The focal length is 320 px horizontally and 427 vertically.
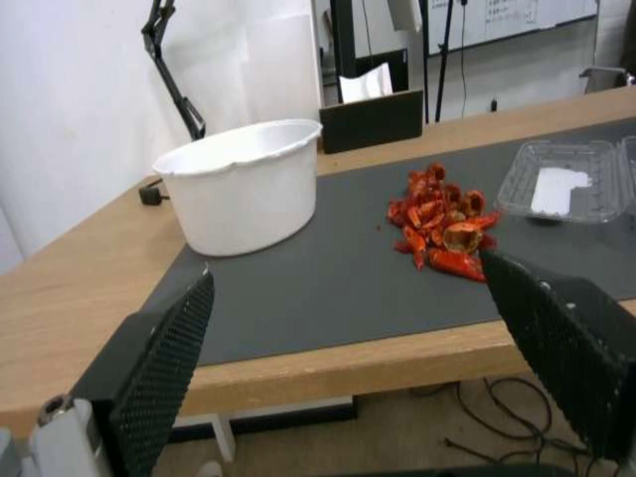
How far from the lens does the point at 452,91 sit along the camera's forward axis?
276.4 centimetres

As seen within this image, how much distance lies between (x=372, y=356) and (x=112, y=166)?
87.4 centimetres

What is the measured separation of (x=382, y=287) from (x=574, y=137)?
1.569 ft

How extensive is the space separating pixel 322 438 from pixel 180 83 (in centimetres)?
93.9

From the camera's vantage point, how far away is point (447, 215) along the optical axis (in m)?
0.380

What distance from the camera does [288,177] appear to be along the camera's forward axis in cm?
38.4

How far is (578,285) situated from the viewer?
0.085m

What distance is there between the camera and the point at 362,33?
254.9 centimetres

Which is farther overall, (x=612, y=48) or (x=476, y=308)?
(x=612, y=48)

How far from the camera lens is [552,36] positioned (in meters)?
2.615

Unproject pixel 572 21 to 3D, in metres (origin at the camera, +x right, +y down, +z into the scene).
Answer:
(1.951, -1.262, 2.443)

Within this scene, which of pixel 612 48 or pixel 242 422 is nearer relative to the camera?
pixel 242 422

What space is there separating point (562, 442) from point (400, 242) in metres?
1.015

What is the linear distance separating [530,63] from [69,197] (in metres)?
3.237

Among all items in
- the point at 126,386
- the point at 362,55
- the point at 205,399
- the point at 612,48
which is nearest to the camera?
the point at 126,386

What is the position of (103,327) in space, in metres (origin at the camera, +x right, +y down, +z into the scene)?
(-0.220, 0.066, 0.331)

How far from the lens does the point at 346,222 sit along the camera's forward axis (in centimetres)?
43.3

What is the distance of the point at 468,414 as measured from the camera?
1096mm

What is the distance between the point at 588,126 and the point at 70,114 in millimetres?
1147

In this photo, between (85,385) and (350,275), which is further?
(350,275)

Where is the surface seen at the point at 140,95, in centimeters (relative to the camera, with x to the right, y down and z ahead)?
(-43.9, -27.6, 80.5)

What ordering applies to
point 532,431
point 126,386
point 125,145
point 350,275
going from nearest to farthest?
1. point 126,386
2. point 350,275
3. point 125,145
4. point 532,431

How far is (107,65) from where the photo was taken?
0.784 m
